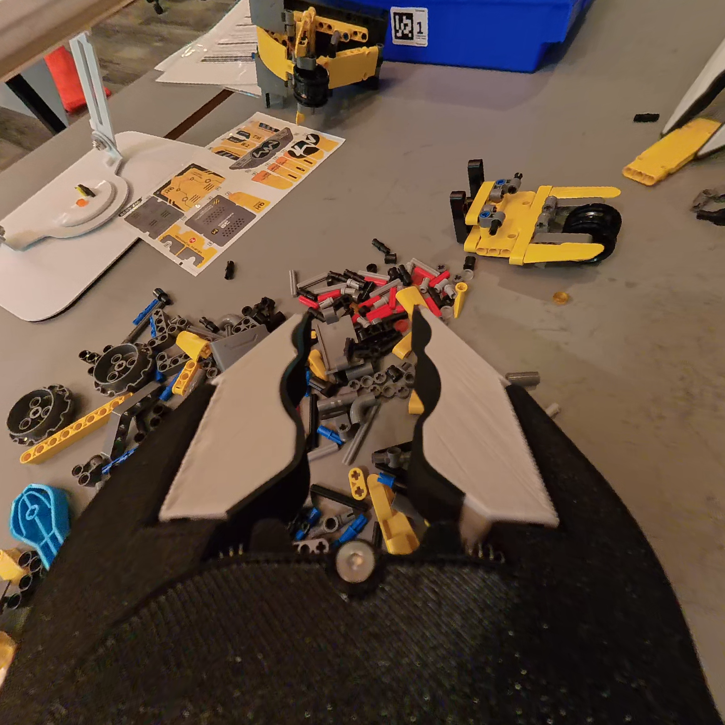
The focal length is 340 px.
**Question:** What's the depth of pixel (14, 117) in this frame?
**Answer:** 2174 mm.

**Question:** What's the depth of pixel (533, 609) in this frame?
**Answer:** 49 mm.

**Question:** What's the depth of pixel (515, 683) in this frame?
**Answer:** 43 mm.

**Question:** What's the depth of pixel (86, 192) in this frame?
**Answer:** 304 mm.

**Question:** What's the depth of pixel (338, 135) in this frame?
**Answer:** 317 mm.

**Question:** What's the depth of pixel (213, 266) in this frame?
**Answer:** 263 mm.

